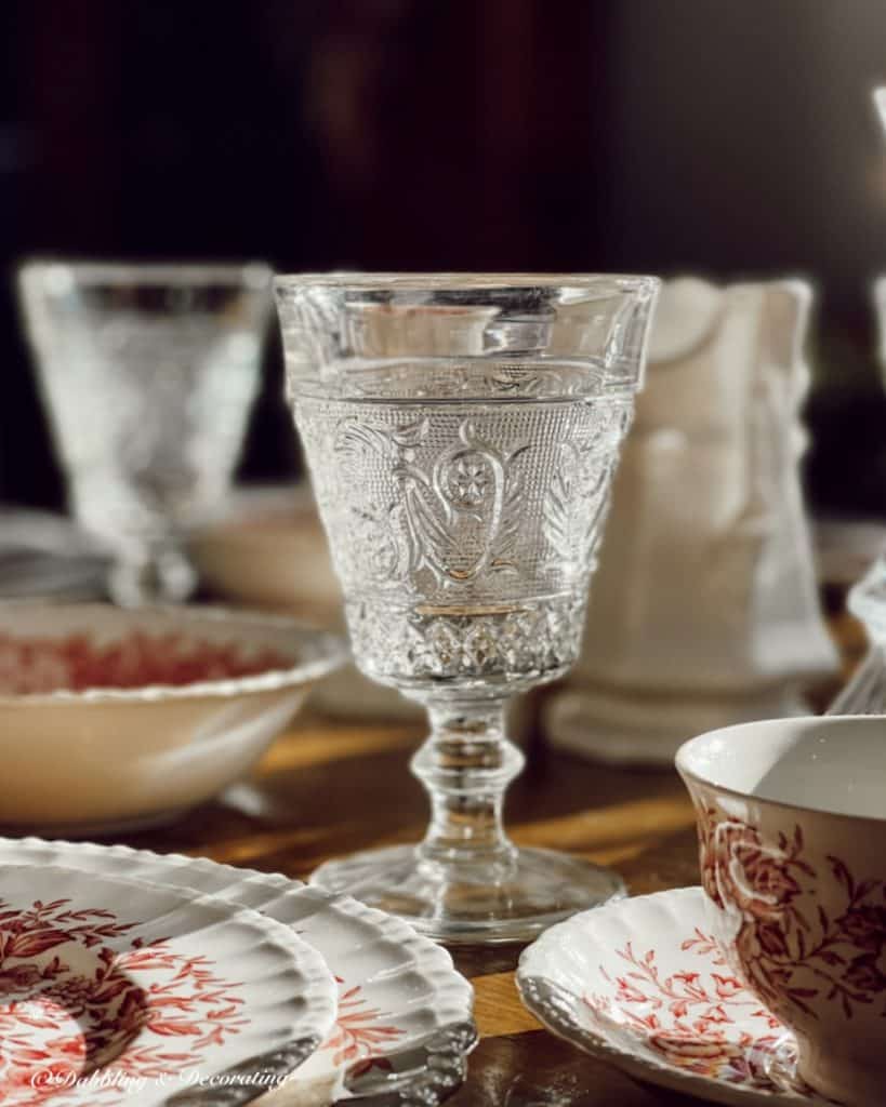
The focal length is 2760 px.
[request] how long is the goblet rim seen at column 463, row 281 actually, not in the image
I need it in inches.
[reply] Approximately 3.3 inches
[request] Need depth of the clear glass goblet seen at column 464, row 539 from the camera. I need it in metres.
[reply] Approximately 0.608 metres
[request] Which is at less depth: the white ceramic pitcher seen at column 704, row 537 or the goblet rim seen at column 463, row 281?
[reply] The goblet rim
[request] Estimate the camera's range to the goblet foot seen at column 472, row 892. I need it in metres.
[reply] Approximately 0.623 metres
